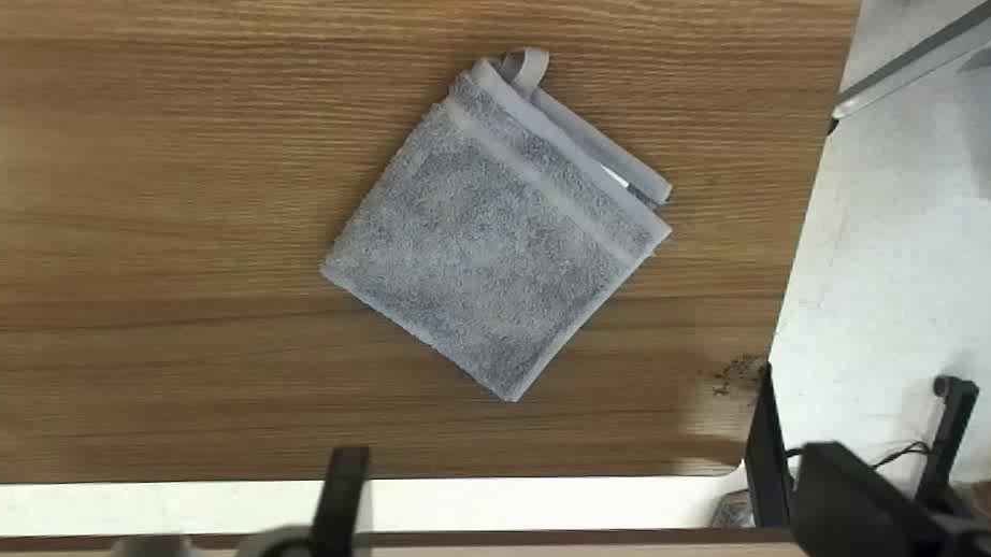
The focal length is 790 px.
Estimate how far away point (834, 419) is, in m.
1.517
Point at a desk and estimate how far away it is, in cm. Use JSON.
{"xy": [123, 237], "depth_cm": 53.7}
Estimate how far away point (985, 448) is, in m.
1.565
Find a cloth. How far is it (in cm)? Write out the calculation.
Pixel: (497, 230)
Edges: (407, 333), (590, 125)
Apparent size = sqrt((590 - 407)^2 + (333 - 125)^2) = 277 px
True size: about 18.5 cm
Distance = focal length * true size / apparent size = 790 * 18.5 / 277 = 52.8 cm
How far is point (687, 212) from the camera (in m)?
0.532
